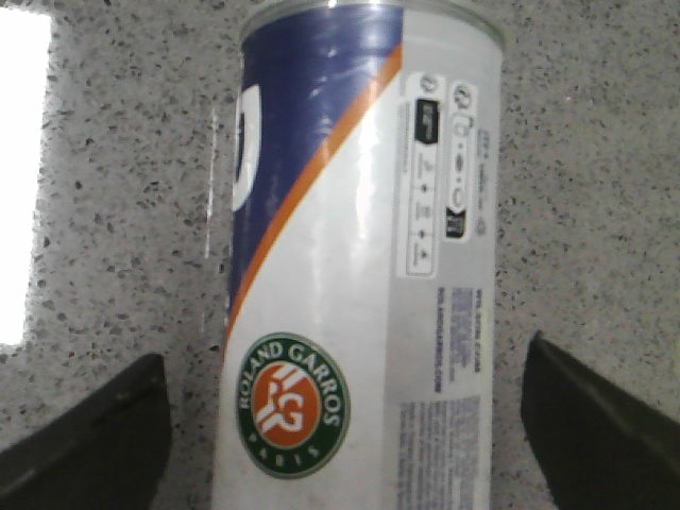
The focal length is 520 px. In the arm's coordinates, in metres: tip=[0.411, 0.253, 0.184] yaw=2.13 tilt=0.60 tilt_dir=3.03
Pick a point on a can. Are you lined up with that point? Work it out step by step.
Can: at (355, 387)
Going straight down, the gripper lands at: (347, 385)
Gap right in the image ≈ -0.005 m
Gap up in the image ≈ 0.002 m
Image right, in the arm's axes = (cos(yaw), sin(yaw)) = (cos(2.13), sin(2.13)) = (-0.531, 0.848)
Image up, in the arm's axes = (-sin(yaw), cos(yaw)) = (-0.848, -0.531)
Move = gap right × image right + gap up × image up = -0.005 × (-0.531, 0.848) + 0.002 × (-0.848, -0.531) = (0.001, -0.005) m
New position = tip + move = (0.411, 0.253) + (0.001, -0.005) = (0.412, 0.248) m
Distance to move = √(0.001² + (-0.005)²) = 0.005 m
Lined up (within 0.02 m)? 0.005 < 0.02, so yes
